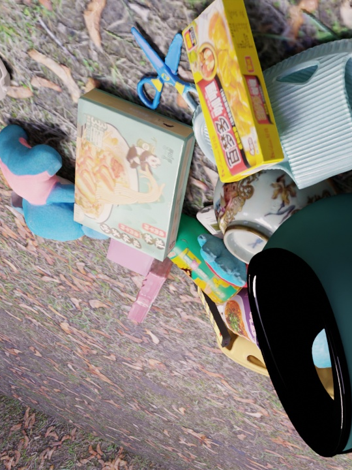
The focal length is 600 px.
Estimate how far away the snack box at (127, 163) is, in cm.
76.6
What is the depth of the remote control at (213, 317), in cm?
96.4
